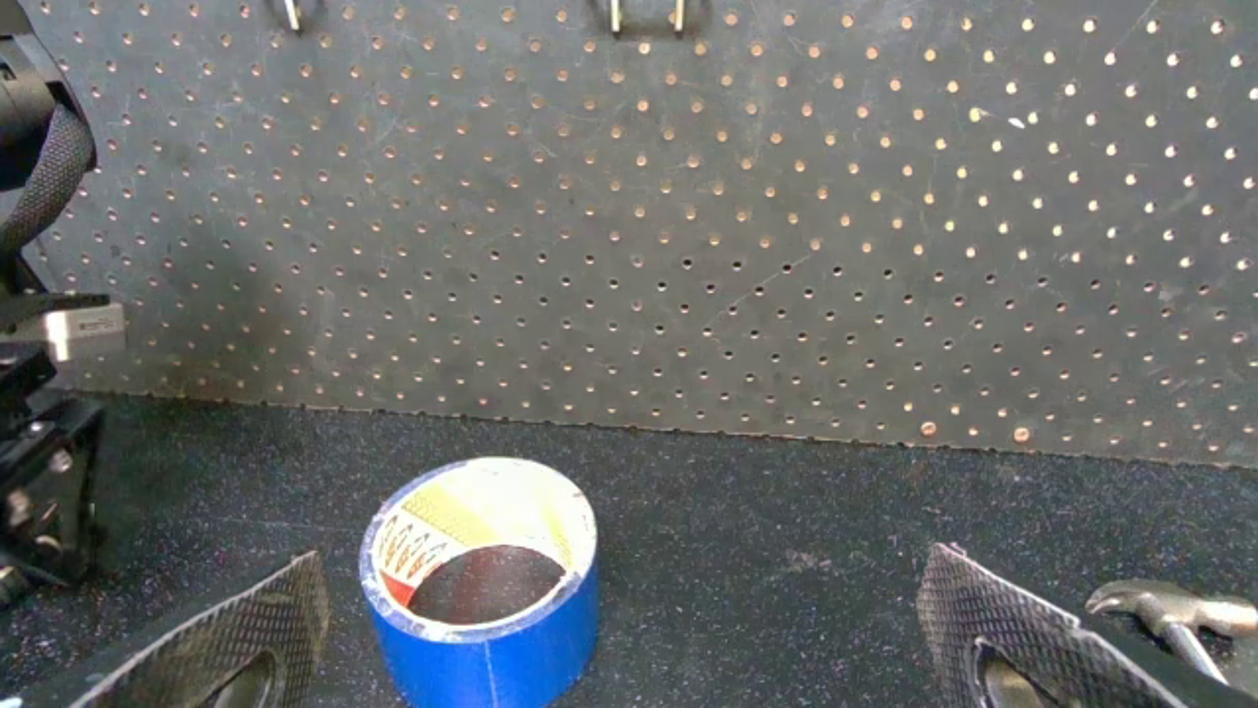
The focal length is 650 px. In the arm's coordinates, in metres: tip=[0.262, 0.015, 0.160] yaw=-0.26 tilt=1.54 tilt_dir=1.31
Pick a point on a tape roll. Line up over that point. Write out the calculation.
Tape roll: at (482, 579)
Spot straight below the gripper: below the picture
Offset right in the picture ≈ -0.064 m
Offset up in the picture ≈ 0.129 m
Picture right, in the arm's axes = (cos(yaw), sin(yaw)) = (cos(-0.26), sin(-0.26)) = (0.966, -0.257)
Picture up, in the arm's axes = (-sin(yaw), cos(yaw)) = (0.257, 0.966)
Move = offset right · picture right + offset up · picture up = -0.064 · (0.966, -0.257) + 0.129 · (0.257, 0.966) = (-0.029, 0.141) m
New position = tip + move = (0.262, 0.015) + (-0.029, 0.141) = (0.233, 0.156) m
Distance to move = √((-0.029)² + 0.141²) = 0.144 m
Already lined up (within 0.02 m)? 0.144 ≥ 0.02, so no
